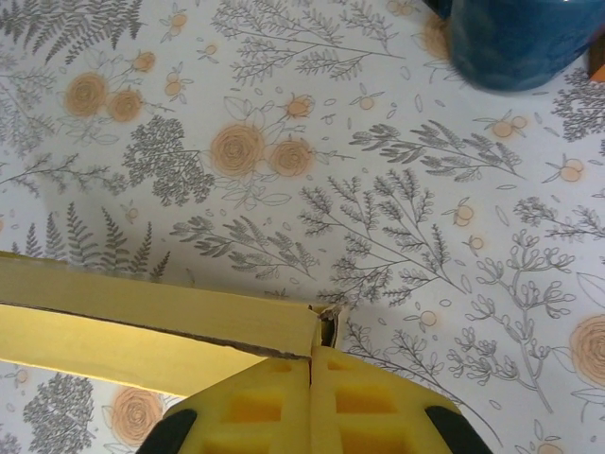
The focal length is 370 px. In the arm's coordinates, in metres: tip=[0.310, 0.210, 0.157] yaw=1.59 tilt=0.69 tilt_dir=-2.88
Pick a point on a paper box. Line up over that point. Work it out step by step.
Paper box: pixel (143, 322)
Going straight down, the gripper lands at: (352, 333)
Error right in the picture ≈ -0.045 m
Error up in the picture ≈ 0.011 m
Picture right, in the arm's axes = (cos(yaw), sin(yaw)) = (cos(1.59), sin(1.59)) = (-0.019, 1.000)
Picture up, in the arm's axes = (-sin(yaw), cos(yaw)) = (-1.000, -0.019)
Move = error right × picture right + error up × picture up = -0.045 × (-0.019, 1.000) + 0.011 × (-1.000, -0.019) = (-0.010, -0.045) m
Target = tip + move = (0.310, 0.210) + (-0.010, -0.045) = (0.300, 0.165) m
Length of the move = √((-0.010)² + (-0.045)²) = 0.046 m
Lined up already (within 0.02 m)? 0.046 ≥ 0.02, so no
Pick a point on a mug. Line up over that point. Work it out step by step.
Mug: pixel (515, 39)
Going straight down, the gripper lands at: (352, 333)
Error right in the picture ≈ 0.095 m
Error up in the picture ≈ 0.147 m
Picture right, in the arm's axes = (cos(yaw), sin(yaw)) = (cos(1.59), sin(1.59)) = (-0.019, 1.000)
Picture up, in the arm's axes = (-sin(yaw), cos(yaw)) = (-1.000, -0.019)
Move = error right × picture right + error up × picture up = 0.095 × (-0.019, 1.000) + 0.147 × (-1.000, -0.019) = (-0.149, 0.092) m
Target = tip + move = (0.310, 0.210) + (-0.149, 0.092) = (0.161, 0.302) m
Length of the move = √((-0.149)² + 0.092²) = 0.175 m
Lined up already (within 0.02 m)? 0.175 ≥ 0.02, so no
